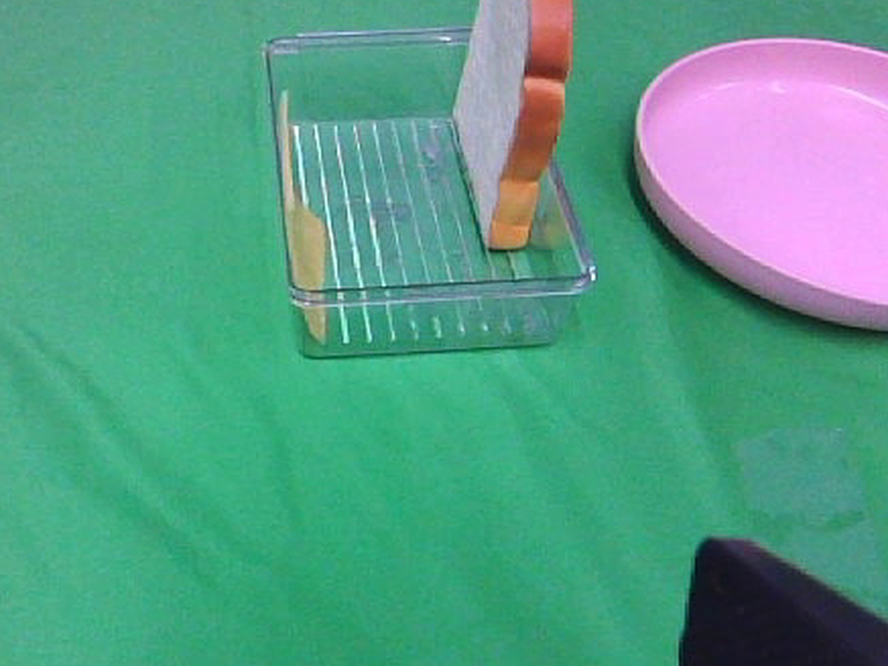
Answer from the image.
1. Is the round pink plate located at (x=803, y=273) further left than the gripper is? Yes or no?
no
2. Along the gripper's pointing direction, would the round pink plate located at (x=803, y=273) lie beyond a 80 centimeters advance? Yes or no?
no
